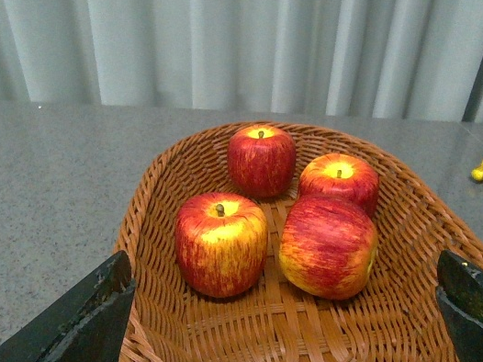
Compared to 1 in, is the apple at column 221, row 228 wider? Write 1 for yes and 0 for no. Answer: 1
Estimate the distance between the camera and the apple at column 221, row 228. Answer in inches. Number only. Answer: 9.4
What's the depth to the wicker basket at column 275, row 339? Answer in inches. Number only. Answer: 9.4
